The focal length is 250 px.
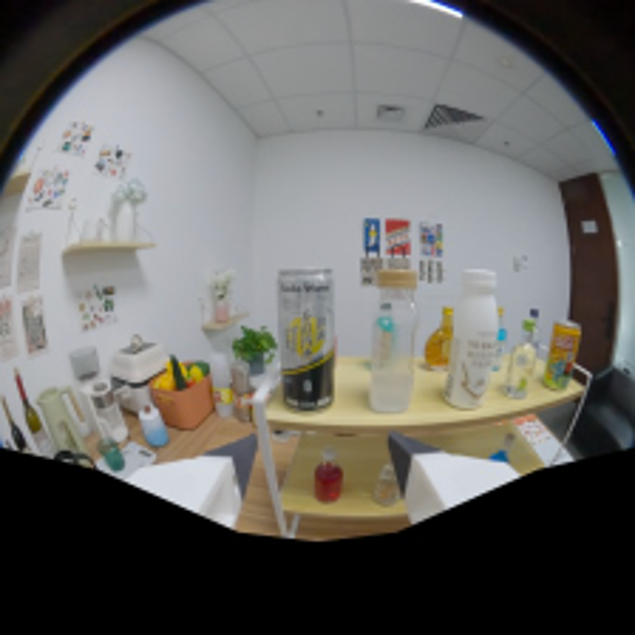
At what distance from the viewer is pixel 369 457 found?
0.379m

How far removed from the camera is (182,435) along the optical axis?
62.3 cm

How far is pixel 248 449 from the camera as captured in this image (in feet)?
0.367

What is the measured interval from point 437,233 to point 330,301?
2006 mm

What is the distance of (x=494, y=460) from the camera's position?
0.806 ft

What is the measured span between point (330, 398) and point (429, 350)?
181mm

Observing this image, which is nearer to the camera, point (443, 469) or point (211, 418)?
point (443, 469)

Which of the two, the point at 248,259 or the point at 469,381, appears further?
the point at 248,259

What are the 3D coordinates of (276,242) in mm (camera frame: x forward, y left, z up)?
(2019, 350, 654)

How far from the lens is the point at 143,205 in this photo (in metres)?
0.774

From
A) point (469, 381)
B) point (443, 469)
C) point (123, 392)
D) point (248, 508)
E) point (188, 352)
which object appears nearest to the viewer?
point (443, 469)

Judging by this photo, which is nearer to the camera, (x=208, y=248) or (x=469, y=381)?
(x=469, y=381)

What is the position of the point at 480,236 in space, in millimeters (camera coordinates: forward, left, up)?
(1762, -1448, 735)

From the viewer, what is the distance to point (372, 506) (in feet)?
0.883

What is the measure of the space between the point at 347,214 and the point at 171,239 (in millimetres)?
1383

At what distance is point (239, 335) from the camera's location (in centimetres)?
189.4

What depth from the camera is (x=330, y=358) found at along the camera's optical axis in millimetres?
238

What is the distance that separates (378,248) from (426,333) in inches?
32.76

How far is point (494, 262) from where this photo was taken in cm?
178.3

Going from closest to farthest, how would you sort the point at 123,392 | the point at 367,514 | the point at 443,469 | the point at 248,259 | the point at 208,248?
the point at 443,469
the point at 367,514
the point at 123,392
the point at 208,248
the point at 248,259

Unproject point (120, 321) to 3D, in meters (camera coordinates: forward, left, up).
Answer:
(0.735, 0.767, -0.010)

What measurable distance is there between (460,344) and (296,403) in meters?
0.178

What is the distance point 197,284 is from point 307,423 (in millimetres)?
1294
